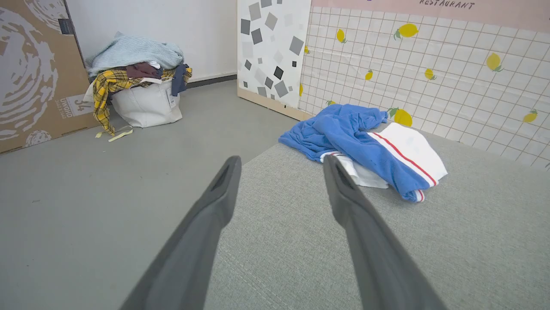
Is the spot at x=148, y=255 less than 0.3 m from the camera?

No

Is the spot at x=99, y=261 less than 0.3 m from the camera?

No

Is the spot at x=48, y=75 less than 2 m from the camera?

Yes

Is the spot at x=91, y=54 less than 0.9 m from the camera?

No

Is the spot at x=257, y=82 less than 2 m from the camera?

Yes

